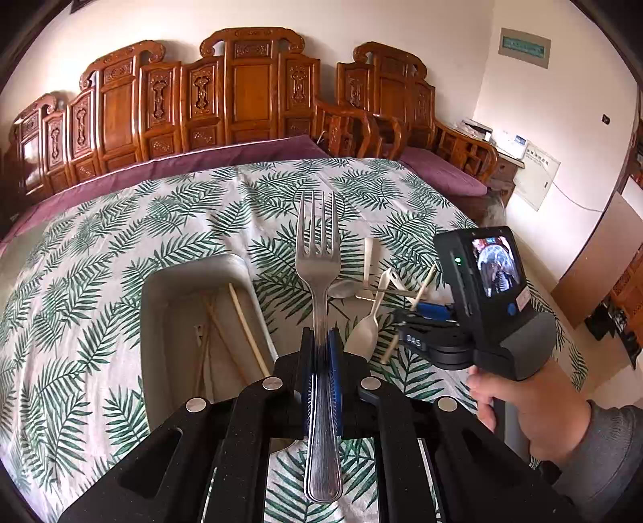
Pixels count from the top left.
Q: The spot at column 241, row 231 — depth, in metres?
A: 0.379 metres
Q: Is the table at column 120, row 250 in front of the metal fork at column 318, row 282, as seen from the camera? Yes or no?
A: No
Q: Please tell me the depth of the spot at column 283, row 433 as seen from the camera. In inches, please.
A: 2.6 inches
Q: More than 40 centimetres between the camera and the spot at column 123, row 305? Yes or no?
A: No
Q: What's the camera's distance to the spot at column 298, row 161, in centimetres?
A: 60.8 centimetres
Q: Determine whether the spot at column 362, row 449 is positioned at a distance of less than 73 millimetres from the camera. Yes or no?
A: No
